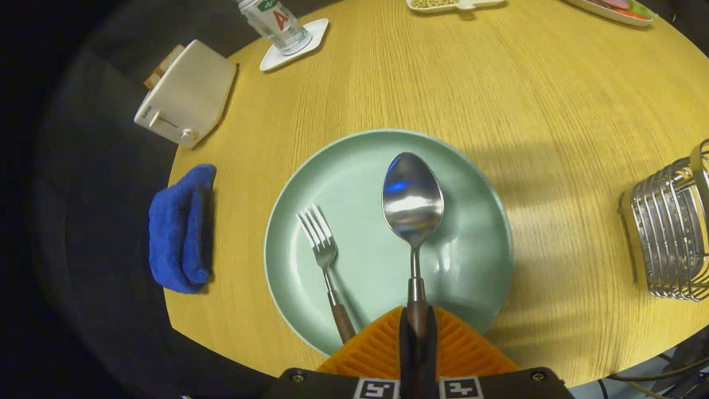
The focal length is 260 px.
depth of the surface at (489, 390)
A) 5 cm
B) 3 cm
A)
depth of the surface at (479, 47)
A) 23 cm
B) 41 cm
A)
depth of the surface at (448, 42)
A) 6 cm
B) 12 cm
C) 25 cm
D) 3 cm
C)
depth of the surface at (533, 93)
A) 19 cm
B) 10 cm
A)
